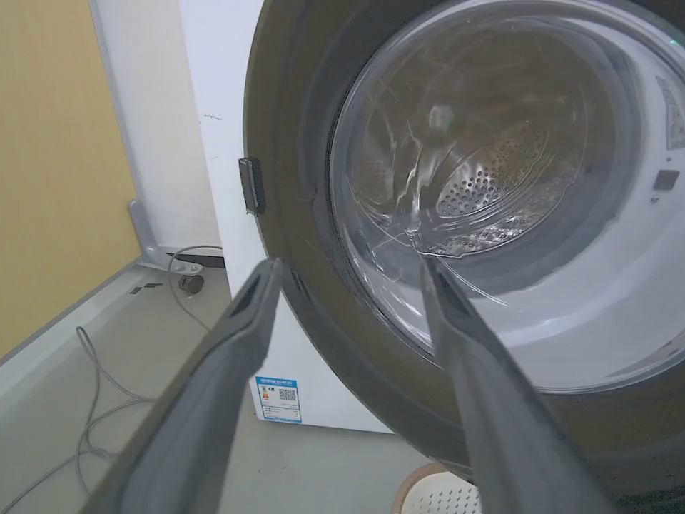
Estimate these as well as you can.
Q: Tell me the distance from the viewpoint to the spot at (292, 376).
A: 55.7 centimetres
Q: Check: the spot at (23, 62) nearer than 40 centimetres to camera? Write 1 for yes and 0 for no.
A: 0
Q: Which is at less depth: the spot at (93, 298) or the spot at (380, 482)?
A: The spot at (380, 482)
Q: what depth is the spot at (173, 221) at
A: 108.7 centimetres
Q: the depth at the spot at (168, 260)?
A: 108.9 centimetres
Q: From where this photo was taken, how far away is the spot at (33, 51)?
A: 69.9 centimetres
